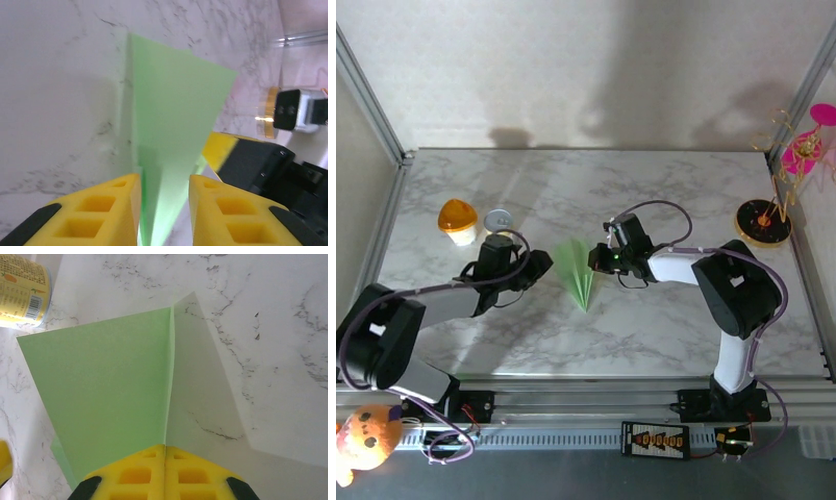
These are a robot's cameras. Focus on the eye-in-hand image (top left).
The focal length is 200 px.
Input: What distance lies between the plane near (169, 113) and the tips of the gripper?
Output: I'd put it at 66 millimeters.
